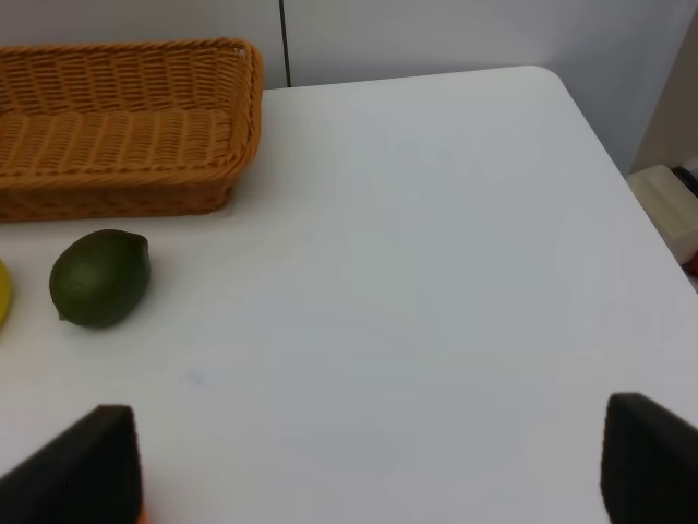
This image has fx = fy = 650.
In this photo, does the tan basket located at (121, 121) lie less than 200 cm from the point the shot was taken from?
Yep.
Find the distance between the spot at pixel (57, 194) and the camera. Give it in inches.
20.1 in.
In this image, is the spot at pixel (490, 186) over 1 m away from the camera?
Nope.
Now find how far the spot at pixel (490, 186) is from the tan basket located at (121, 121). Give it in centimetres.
35.5 cm.
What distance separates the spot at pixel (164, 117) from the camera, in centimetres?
64.0 cm.
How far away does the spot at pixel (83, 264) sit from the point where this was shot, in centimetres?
44.6 cm.
